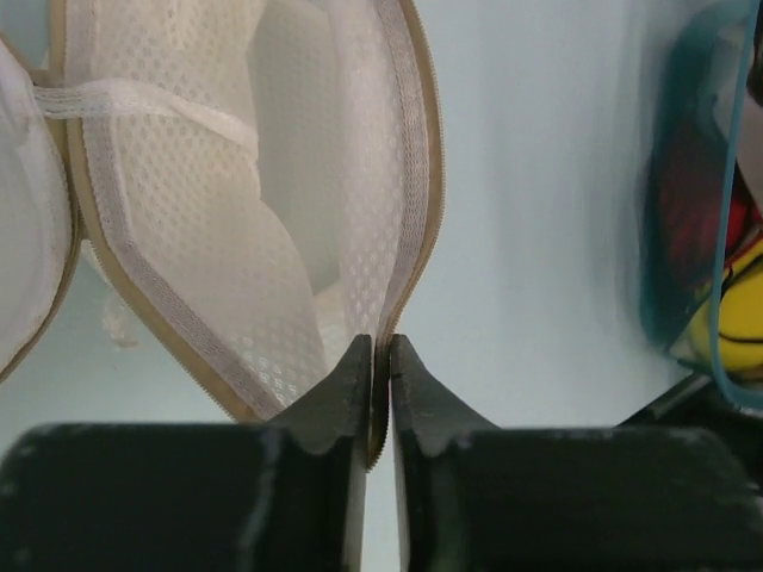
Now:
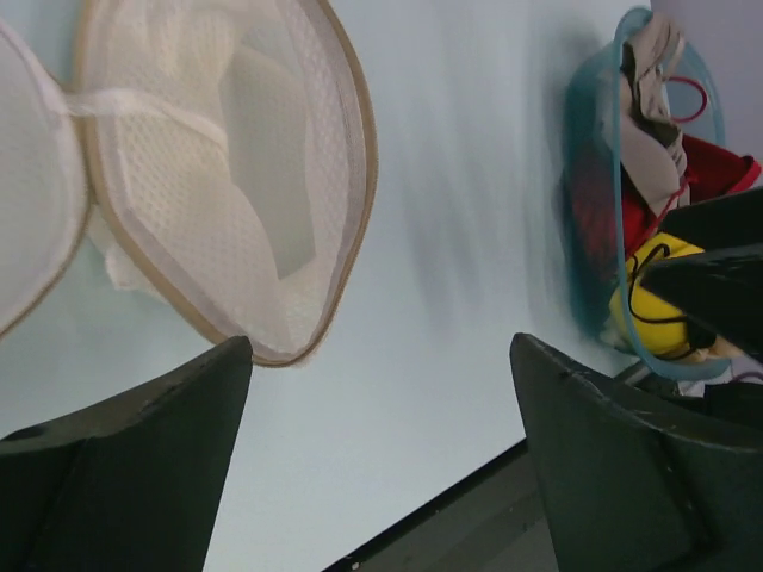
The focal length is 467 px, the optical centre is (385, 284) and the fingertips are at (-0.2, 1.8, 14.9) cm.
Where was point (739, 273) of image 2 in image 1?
out of view
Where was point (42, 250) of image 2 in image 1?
[13, 304]
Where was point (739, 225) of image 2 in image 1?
out of view
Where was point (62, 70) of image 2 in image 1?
[35, 46]
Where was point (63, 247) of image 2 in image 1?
[42, 299]
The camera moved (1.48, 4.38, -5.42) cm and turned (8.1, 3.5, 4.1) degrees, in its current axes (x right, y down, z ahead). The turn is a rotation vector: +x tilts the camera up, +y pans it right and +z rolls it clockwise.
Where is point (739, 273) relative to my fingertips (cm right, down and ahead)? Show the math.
In image 1: out of view, so can't triangulate
Depth ≈ 18.2 cm
Right of the camera ≈ 14.0 cm
Down from the camera ≈ -0.4 cm
Offset = (right, down, depth) - fingertips = (14.0, -0.4, 18.2) - (-0.2, 1.8, 14.9) = (14.2, -2.2, 3.3) cm
Is that point where the fingertips would close? no
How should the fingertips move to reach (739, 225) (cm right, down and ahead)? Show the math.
In image 1: out of view, so can't triangulate
Depth ≈ 25.7 cm
Right of the camera ≈ 19.7 cm
Down from the camera ≈ -3.2 cm
Offset = (right, down, depth) - fingertips = (19.7, -3.2, 25.7) - (-0.2, 1.8, 14.9) = (19.9, -5.0, 10.8) cm
Is that point where the fingertips would close? no
